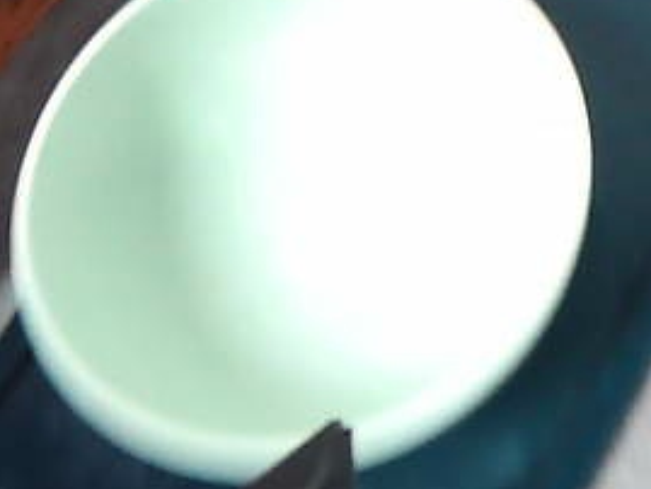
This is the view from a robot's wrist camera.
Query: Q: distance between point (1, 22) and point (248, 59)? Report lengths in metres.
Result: 0.092
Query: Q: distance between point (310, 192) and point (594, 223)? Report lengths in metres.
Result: 0.078
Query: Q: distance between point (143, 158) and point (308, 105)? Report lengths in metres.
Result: 0.044
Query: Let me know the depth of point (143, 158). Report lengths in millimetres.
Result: 290
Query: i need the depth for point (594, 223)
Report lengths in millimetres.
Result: 287
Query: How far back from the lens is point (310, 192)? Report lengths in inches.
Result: 12.0
